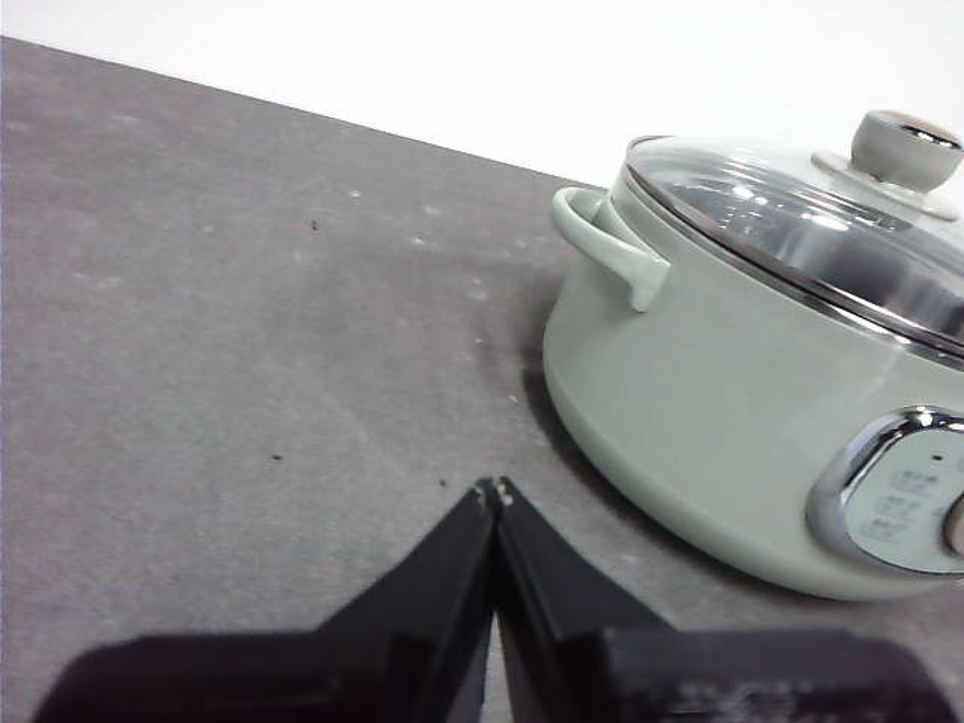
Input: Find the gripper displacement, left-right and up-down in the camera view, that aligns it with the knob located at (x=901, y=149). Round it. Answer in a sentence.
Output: Shift 18 cm right and 5 cm up.
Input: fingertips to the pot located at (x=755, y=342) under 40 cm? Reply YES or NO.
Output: YES
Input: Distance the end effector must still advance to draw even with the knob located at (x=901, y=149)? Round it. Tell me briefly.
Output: Roughly 19 cm.
